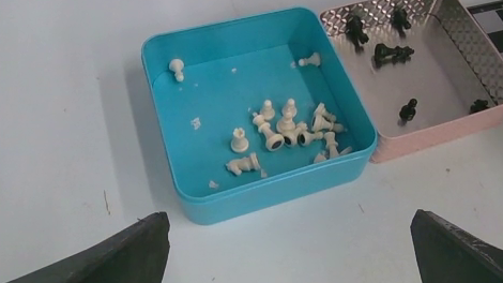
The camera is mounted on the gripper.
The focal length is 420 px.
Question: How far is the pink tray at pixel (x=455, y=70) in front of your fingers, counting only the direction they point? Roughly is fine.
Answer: 32 cm

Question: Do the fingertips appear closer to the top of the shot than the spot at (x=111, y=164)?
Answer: No

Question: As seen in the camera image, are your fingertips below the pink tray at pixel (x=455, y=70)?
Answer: Yes

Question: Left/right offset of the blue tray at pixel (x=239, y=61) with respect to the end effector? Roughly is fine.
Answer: Left 6 cm

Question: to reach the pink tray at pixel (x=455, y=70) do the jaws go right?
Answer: Yes

